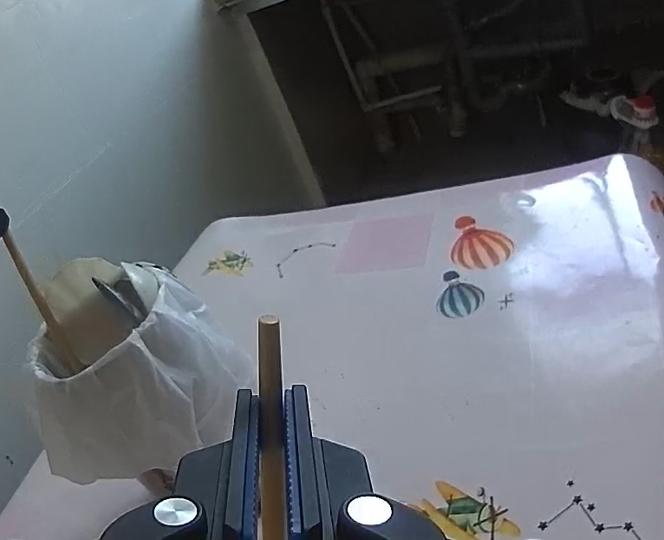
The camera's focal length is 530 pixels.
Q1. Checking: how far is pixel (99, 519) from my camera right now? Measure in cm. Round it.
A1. 37

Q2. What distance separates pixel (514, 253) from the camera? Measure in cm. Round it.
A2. 47

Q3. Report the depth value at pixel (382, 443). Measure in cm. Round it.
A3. 36

